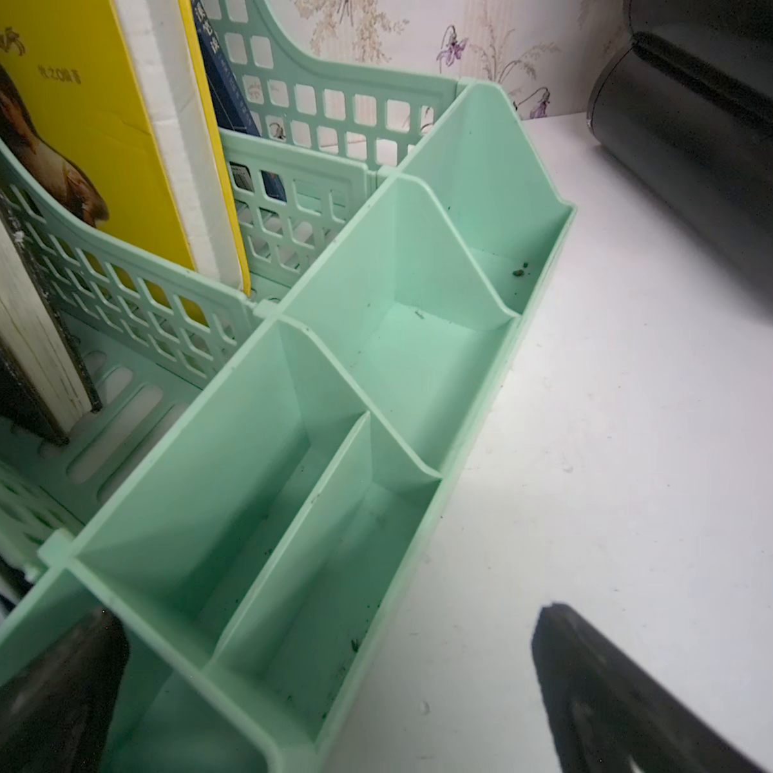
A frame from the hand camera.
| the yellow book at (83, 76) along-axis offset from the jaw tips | 13.7 centimetres |
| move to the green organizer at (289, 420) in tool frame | 1.5 centimetres to the left; 0.4 centimetres up; 7.4 centimetres forward |
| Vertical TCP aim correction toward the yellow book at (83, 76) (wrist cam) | up |
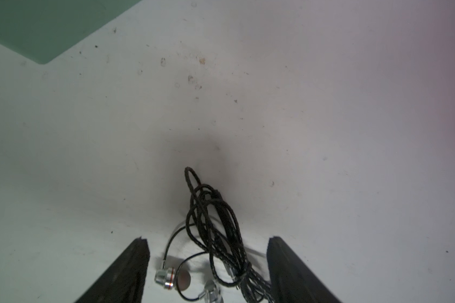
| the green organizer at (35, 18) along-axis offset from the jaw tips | 4.3 centimetres |
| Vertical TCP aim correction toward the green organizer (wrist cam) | up |
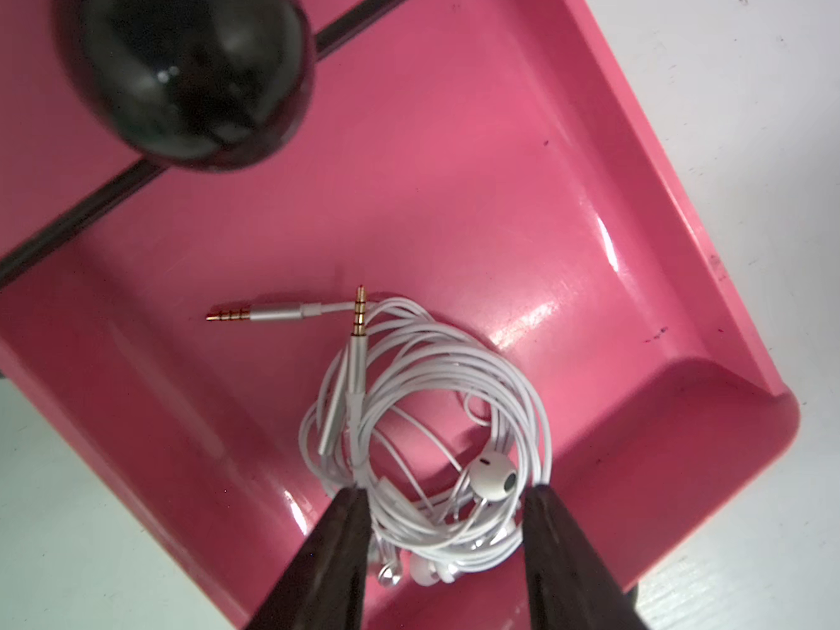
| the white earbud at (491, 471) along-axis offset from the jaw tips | 3.7 centimetres |
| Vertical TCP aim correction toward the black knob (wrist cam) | up |
